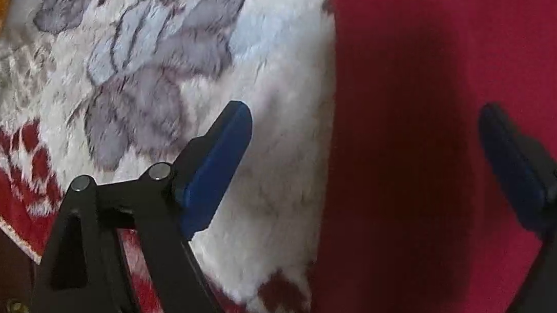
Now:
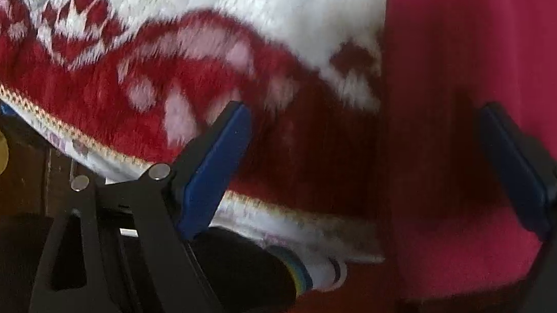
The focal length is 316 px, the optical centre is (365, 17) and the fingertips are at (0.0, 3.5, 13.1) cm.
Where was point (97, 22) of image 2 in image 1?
[41, 176]
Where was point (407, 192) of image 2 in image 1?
out of view
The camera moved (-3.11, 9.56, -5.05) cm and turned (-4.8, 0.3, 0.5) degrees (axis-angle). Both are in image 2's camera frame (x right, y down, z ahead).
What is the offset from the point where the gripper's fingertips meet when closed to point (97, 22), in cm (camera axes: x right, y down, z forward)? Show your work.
In image 1: (41, 176)
Lens distortion: too large to triangulate
Depth by eye ≈ 15.9 cm
Right of the camera ≈ -18.4 cm
Down from the camera ≈ 0.3 cm
From the fingertips = (right, down, depth) - fingertips = (-18.4, 0.3, 15.9) - (0.0, 3.5, 13.1) = (-18.4, -3.2, 2.8) cm
Would closing now pinch that exact spot? no
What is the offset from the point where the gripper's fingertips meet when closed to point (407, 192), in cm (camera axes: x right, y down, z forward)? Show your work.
In image 1: out of view, so can't triangulate
Depth by eye ≈ 12.3 cm
Right of the camera ≈ 1.8 cm
Down from the camera ≈ 7.7 cm
From the fingertips = (right, down, depth) - fingertips = (1.8, 7.7, 12.3) - (0.0, 3.5, 13.1) = (1.8, 4.2, -0.8) cm
Would closing now pinch that exact spot? no
